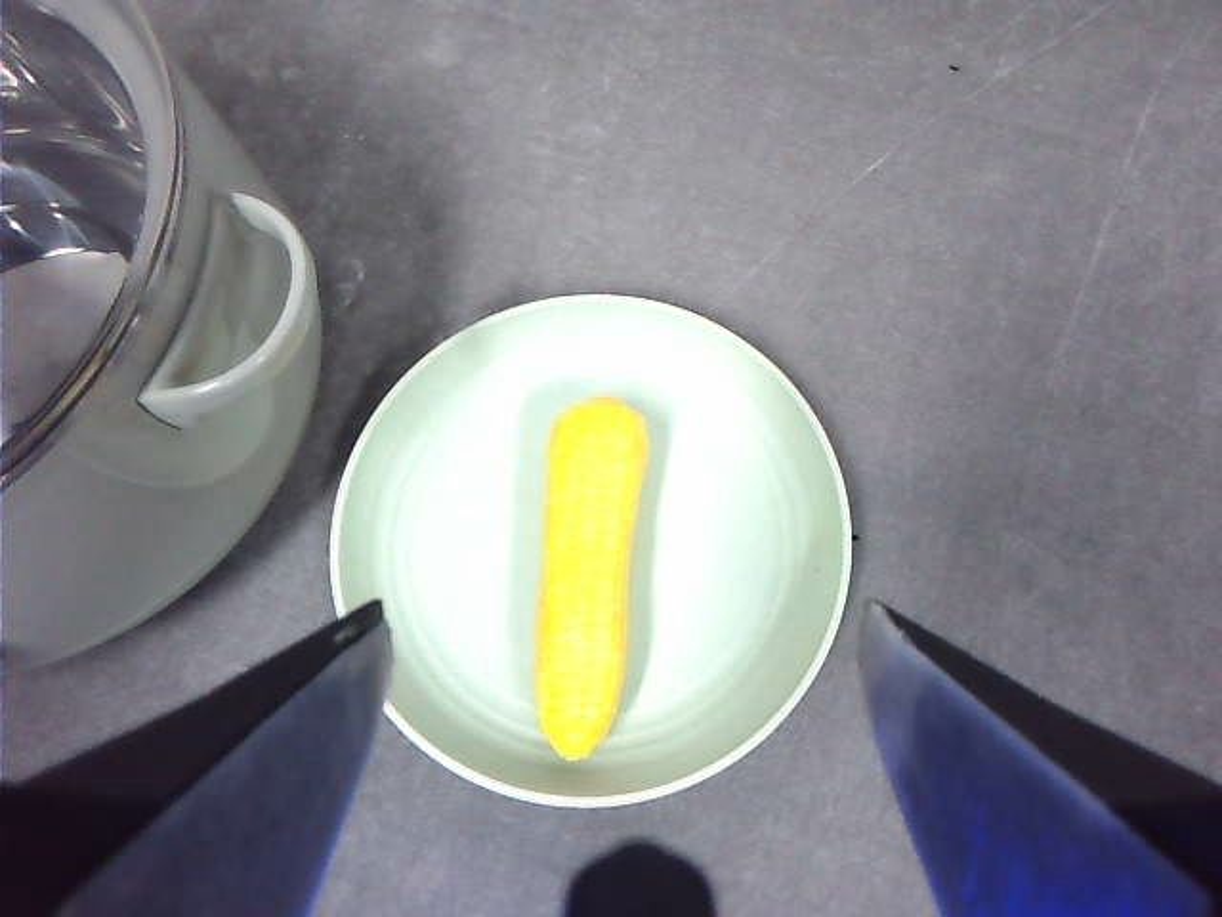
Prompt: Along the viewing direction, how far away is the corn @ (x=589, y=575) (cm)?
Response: ~31.2 cm

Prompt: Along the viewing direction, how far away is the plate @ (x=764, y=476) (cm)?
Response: ~35.5 cm

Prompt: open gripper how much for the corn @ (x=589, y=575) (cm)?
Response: ~3.2 cm

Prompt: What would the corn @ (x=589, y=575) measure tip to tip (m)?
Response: ~0.133 m

